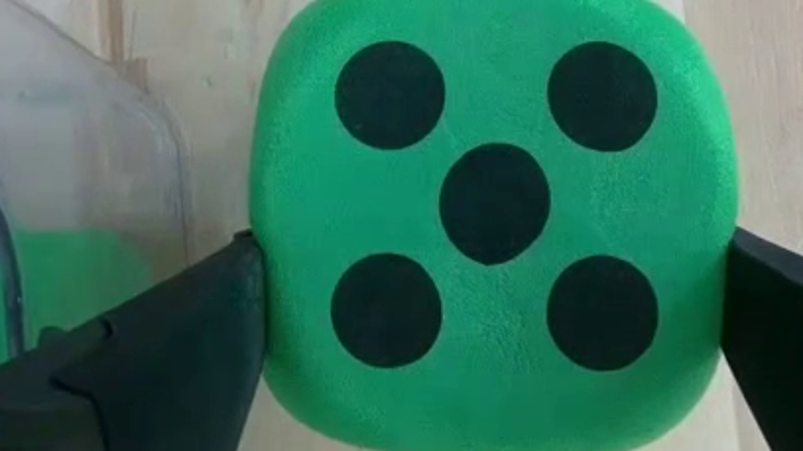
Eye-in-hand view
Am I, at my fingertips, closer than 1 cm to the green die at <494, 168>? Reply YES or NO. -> NO
